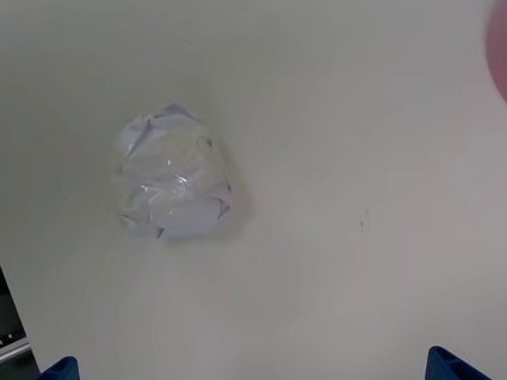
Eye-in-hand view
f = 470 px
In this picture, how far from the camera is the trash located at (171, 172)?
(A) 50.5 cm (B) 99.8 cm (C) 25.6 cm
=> (C) 25.6 cm
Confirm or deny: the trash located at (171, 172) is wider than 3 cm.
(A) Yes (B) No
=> (A) Yes
